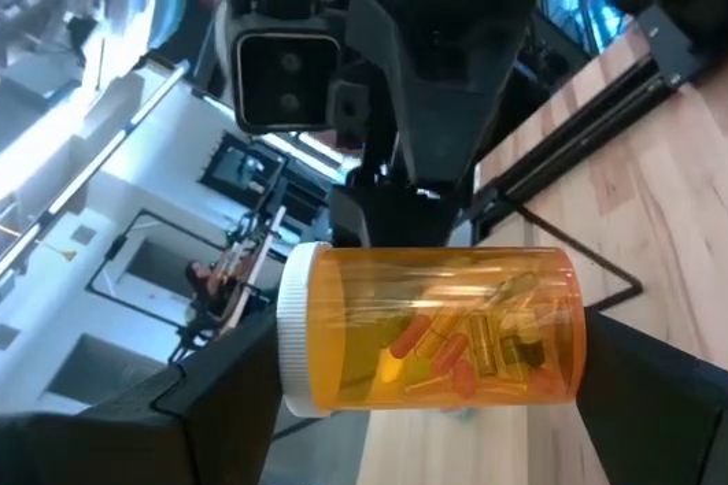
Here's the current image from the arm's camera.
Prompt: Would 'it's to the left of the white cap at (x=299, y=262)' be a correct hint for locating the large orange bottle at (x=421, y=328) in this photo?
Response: No

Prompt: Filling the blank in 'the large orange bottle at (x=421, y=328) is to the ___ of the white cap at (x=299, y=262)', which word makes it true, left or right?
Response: Right

